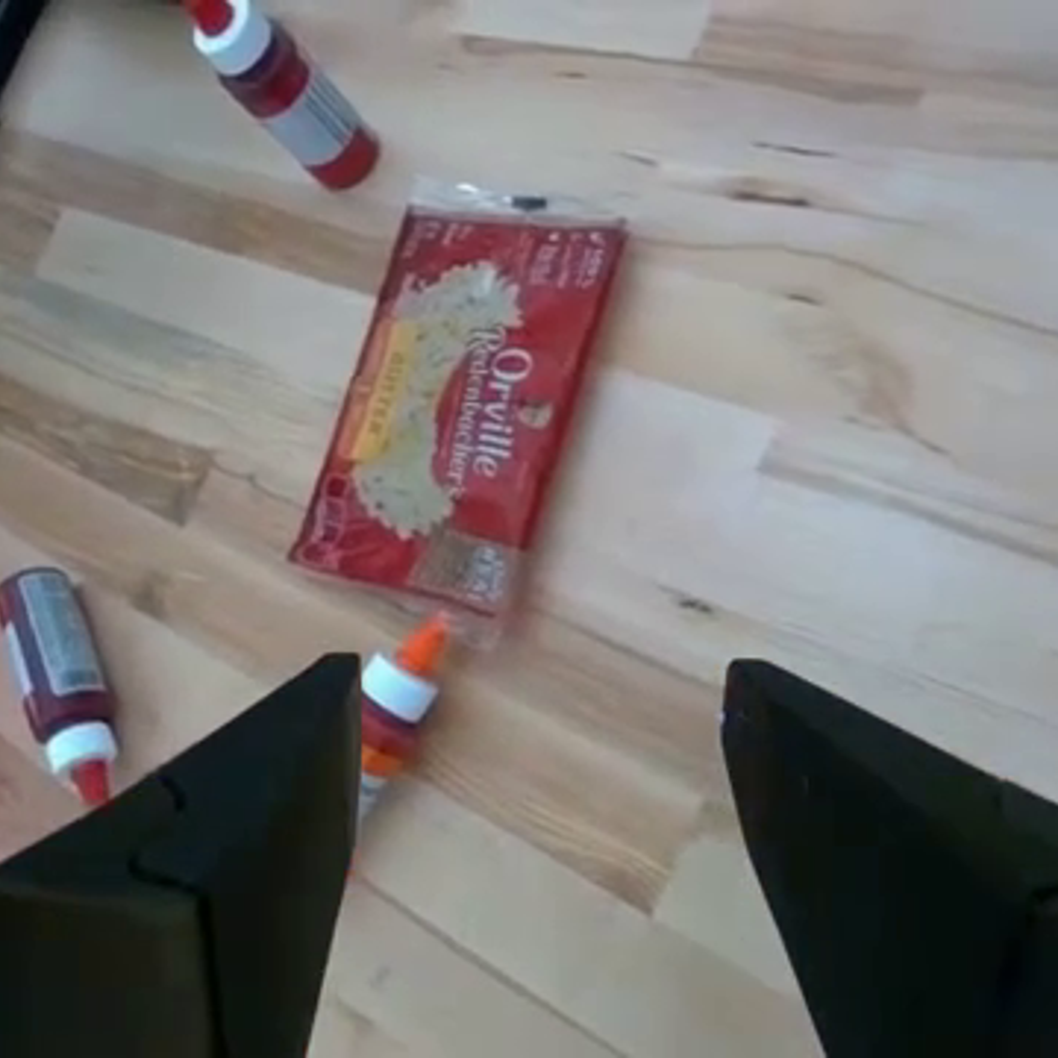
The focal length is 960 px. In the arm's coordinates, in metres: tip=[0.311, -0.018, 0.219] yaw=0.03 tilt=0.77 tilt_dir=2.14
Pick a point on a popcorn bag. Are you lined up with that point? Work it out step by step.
Popcorn bag: at (418, 527)
Spot straight below the gripper: (809, 768)
Error right in the picture ≈ -0.134 m
Error up in the picture ≈ 0.093 m
Picture right, in the arm's axes = (cos(yaw), sin(yaw)) = (cos(0.03), sin(0.03)) = (1.000, 0.030)
Picture up, in the arm's axes = (-sin(yaw), cos(yaw)) = (-0.030, 1.000)
Move = error right × picture right + error up × picture up = -0.134 × (1.000, 0.030) + 0.093 × (-0.030, 1.000) = (-0.137, 0.089) m
Target = tip + move = (0.311, -0.018) + (-0.137, 0.089) = (0.174, 0.071) m
Distance to move = √((-0.137)² + 0.089²) = 0.163 m
Lined up (within 0.02 m)? 0.163 ≥ 0.02, so no
